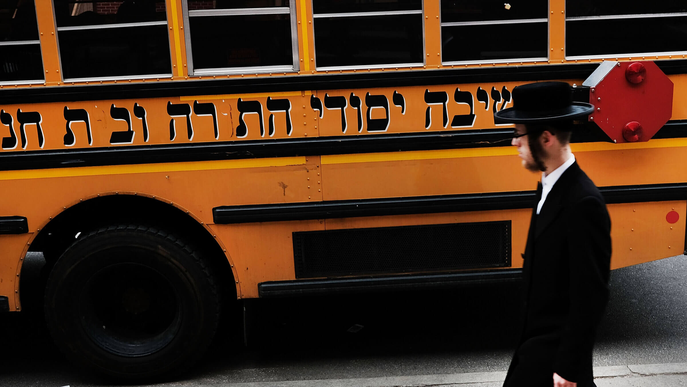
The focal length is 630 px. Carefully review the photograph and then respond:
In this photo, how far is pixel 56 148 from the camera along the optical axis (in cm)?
333

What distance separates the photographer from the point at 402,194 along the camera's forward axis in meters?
3.46

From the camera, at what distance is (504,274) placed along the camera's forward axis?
359 cm

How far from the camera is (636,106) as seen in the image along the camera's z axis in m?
3.35

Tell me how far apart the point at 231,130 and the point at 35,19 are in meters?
1.15

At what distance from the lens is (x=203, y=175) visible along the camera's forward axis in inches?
134

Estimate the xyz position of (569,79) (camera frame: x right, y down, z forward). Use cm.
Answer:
(123, -62, 342)

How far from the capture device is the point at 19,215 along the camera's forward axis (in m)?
3.37

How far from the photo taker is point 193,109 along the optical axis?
3338 millimetres

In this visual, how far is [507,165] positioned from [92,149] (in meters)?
2.25

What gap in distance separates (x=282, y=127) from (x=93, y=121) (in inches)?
39.4

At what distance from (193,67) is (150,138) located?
44cm

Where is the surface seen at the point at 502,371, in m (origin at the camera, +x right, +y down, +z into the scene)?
(0.91, 1.02, 3.60)

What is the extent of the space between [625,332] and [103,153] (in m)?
3.41

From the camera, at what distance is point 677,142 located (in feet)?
11.5

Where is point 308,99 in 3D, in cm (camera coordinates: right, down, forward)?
(-19, -50, 336)

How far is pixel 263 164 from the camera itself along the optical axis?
11.1 ft

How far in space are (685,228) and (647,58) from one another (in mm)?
995

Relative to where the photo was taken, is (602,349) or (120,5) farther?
(602,349)

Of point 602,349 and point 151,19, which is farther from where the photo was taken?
point 602,349
